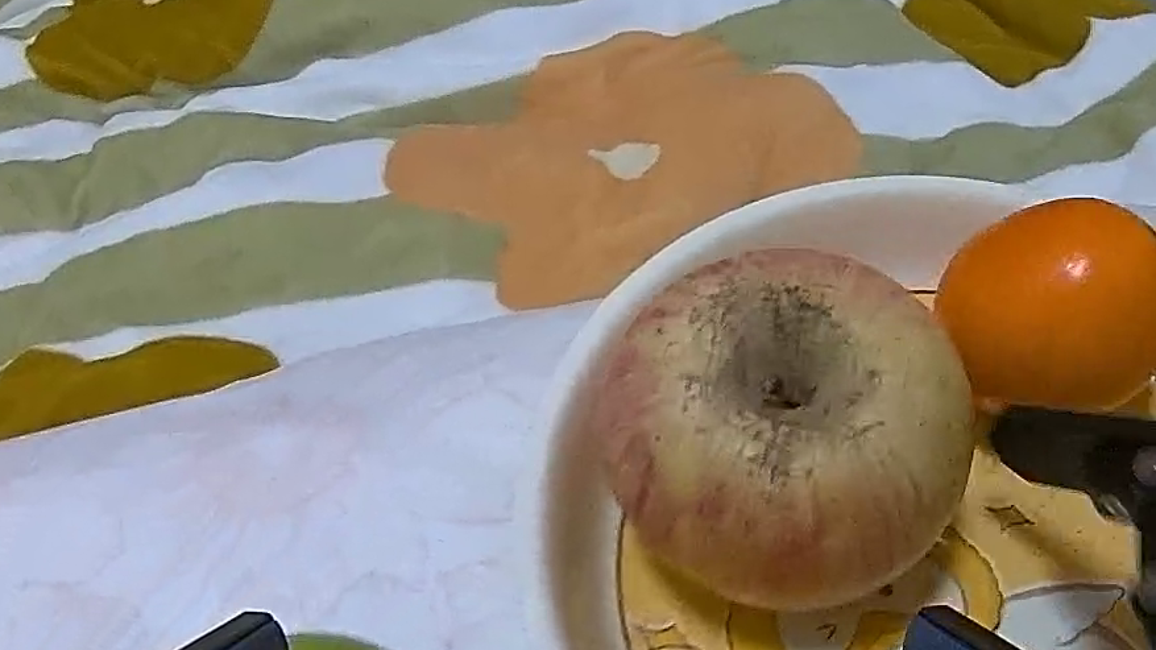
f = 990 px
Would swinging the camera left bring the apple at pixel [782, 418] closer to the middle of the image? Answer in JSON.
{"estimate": "no"}
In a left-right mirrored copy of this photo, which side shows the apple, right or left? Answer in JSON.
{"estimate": "left"}
